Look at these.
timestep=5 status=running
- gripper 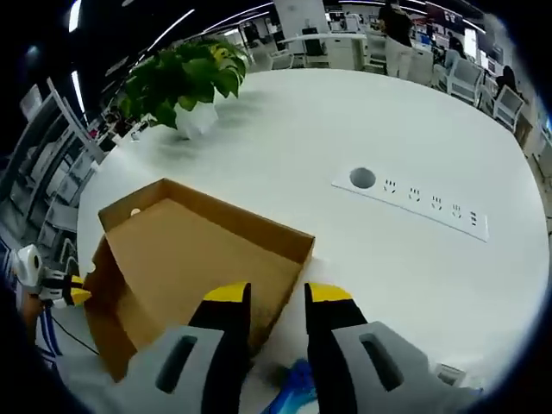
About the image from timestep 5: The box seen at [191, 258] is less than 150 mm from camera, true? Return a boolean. False
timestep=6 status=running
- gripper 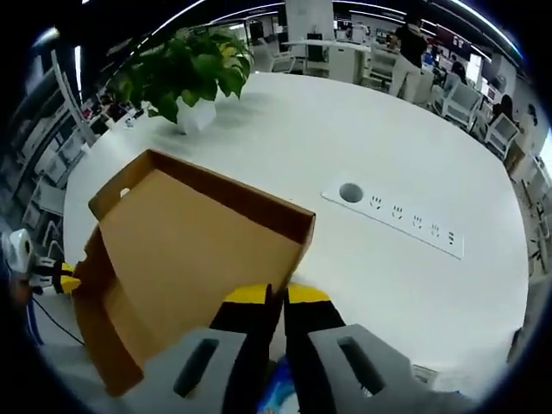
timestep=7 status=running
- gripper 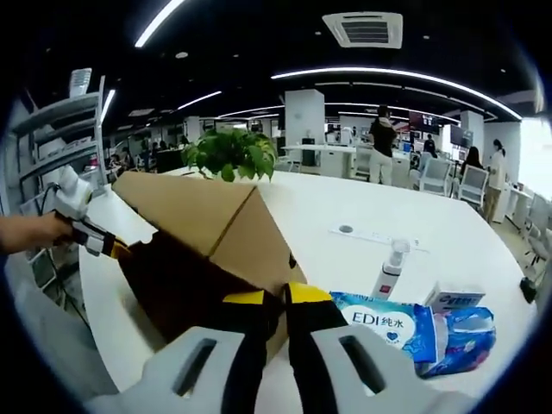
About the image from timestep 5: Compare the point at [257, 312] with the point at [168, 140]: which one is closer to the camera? The point at [257, 312]
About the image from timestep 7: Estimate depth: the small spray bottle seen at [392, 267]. Roughly 195 mm
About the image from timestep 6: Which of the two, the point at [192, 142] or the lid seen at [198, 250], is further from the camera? The point at [192, 142]
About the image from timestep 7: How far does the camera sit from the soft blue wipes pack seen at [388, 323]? Roughly 161 mm
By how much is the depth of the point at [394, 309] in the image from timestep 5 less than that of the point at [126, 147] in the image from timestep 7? 3902 mm
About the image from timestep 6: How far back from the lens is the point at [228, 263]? Roughly 152 mm
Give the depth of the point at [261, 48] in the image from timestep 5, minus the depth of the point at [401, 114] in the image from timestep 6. 3185 mm
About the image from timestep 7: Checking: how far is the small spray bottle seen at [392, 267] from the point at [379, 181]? Roughly 2648 mm
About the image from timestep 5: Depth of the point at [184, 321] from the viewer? Roughly 121 mm
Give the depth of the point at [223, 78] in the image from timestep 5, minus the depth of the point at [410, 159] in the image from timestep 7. -1939 mm
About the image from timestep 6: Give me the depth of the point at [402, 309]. Roughly 167 mm
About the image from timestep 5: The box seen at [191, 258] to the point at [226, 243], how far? Roughly 50 mm
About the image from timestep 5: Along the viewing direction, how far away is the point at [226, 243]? Roughly 220 mm
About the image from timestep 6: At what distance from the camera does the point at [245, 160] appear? Roughly 354 mm
